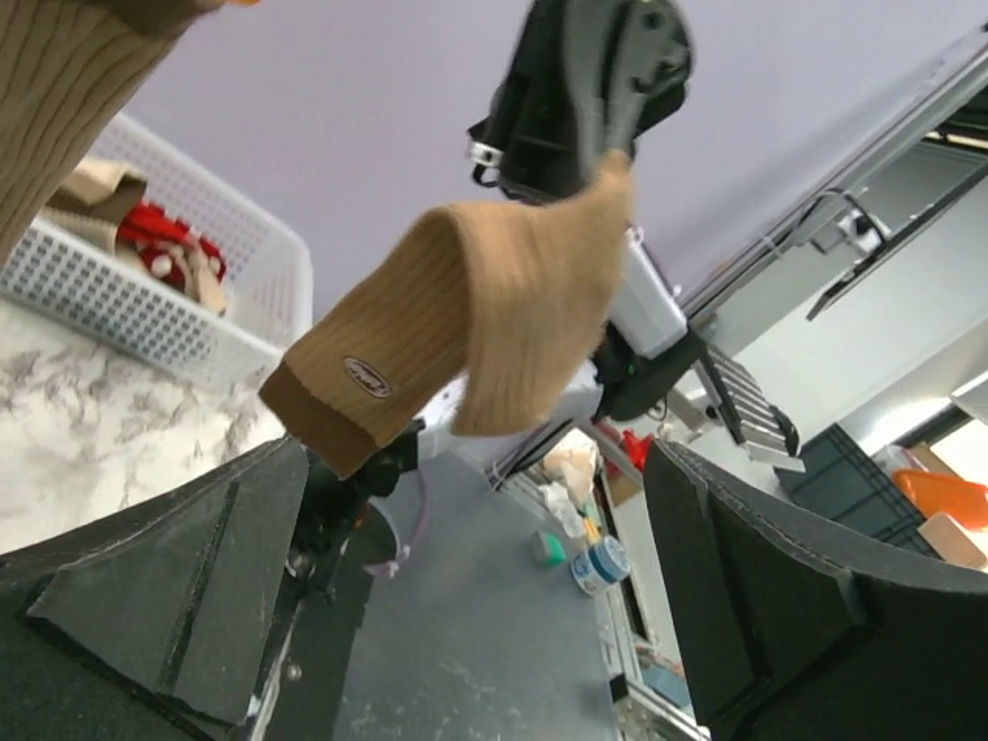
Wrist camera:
The remaining forward travel before the fingers are even with the limp tan-brown fabric sock at column 491, row 289 is 0.071 m.
Laterally, the limp tan-brown fabric sock at column 491, row 289 lies away from the gripper tips by 0.004 m to the right.
